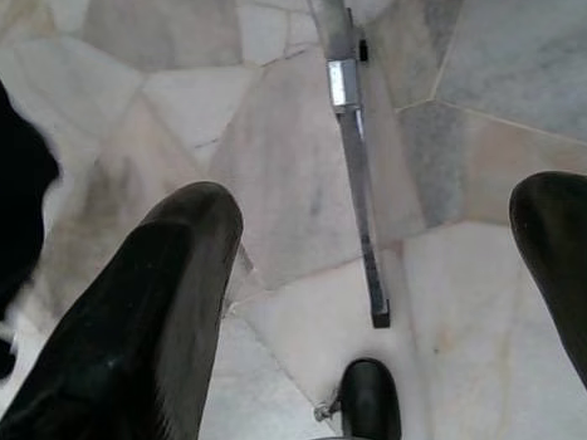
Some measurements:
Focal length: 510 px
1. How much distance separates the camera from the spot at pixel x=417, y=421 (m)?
0.638
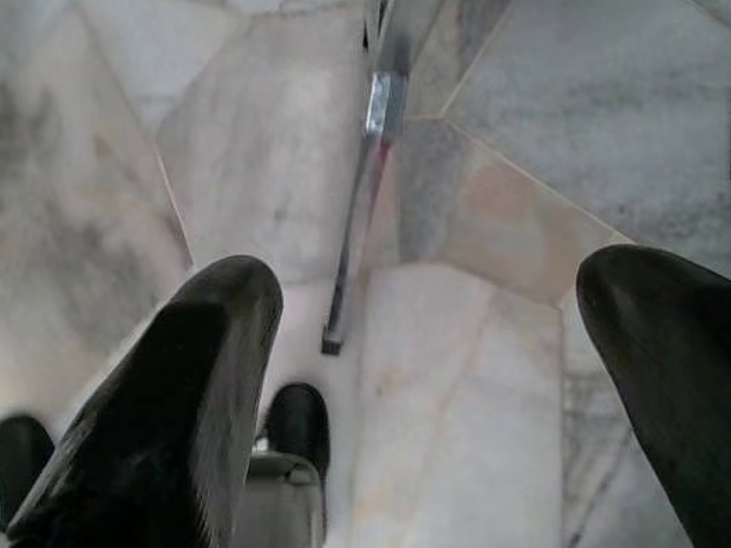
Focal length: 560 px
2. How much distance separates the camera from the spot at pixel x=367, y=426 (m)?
0.648
